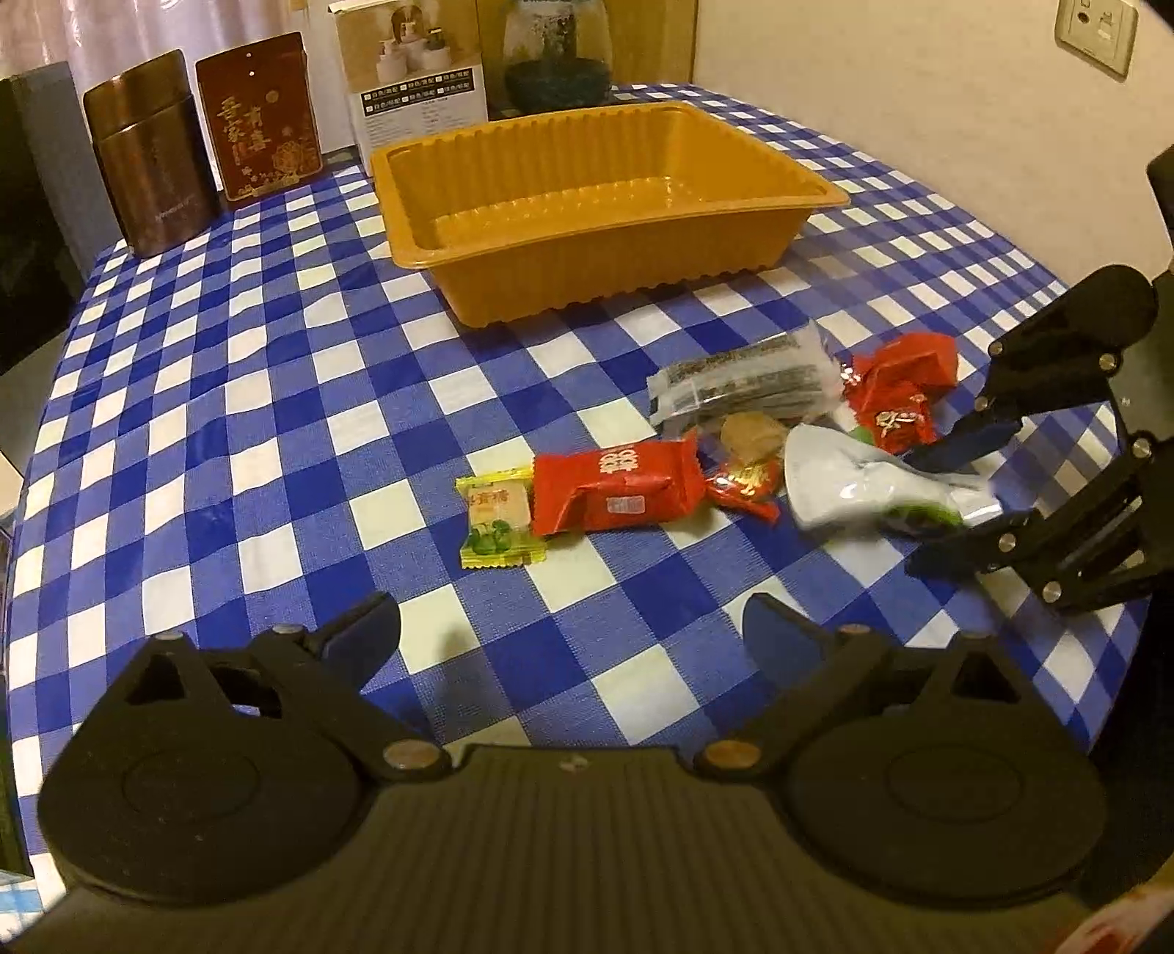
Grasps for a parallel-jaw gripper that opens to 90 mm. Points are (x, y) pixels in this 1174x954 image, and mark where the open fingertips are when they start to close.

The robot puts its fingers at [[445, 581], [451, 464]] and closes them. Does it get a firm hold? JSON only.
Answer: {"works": false, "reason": "slips"}

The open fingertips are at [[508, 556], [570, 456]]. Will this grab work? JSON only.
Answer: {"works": false, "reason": "slips"}

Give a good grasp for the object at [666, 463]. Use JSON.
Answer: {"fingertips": [[567, 445], [588, 561]]}

